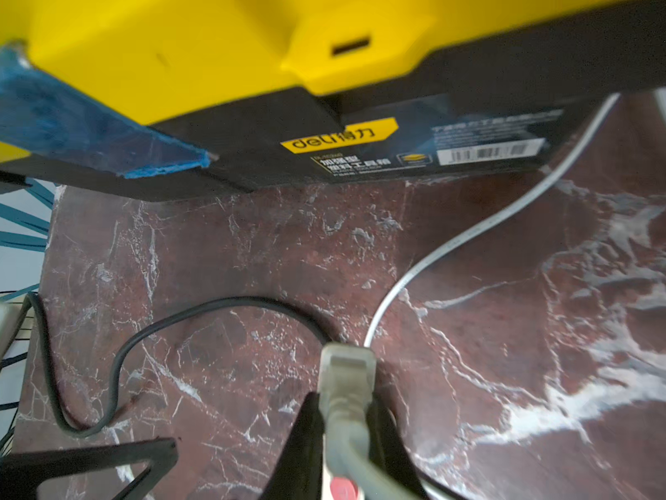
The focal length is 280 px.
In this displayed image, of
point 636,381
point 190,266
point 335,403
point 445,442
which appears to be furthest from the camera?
point 190,266

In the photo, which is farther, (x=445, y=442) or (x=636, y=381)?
(x=445, y=442)

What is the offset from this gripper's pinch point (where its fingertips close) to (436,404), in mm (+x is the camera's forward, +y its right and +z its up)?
(68, 57, -35)

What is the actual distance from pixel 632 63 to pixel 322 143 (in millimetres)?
97

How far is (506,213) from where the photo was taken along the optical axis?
154mm

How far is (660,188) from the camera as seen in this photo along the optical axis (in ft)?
0.417

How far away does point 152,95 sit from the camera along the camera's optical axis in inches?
2.86

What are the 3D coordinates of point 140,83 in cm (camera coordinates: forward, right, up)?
(6.8, -4.6, 3.7)

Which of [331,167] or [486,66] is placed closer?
[486,66]

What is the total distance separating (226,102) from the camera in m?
0.074

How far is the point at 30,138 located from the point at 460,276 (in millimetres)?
197

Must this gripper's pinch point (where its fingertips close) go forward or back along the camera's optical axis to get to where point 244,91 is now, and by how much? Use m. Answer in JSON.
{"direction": "back", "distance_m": 0.027}

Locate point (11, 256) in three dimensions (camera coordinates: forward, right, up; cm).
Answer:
(40.9, -44.9, -0.8)

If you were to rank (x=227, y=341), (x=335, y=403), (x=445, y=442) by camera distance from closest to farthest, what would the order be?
(x=335, y=403)
(x=445, y=442)
(x=227, y=341)

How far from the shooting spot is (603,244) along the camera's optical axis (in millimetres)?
135

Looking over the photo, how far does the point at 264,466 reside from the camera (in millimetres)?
212

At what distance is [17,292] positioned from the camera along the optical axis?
413 mm

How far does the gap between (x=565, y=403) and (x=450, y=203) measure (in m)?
0.113

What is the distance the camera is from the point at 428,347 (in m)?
0.168

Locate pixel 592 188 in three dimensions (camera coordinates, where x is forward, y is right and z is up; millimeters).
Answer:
(138, 134, 29)

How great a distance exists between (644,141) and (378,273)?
0.486ft

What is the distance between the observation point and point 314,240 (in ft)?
0.682

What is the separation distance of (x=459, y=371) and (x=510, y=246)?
7.2cm

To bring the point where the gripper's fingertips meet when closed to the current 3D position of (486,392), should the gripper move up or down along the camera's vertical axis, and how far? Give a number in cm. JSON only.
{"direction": "down", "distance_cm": 2.4}

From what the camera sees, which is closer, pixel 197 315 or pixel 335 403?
pixel 335 403

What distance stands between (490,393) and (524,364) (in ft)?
0.077

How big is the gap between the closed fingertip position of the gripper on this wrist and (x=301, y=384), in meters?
0.119
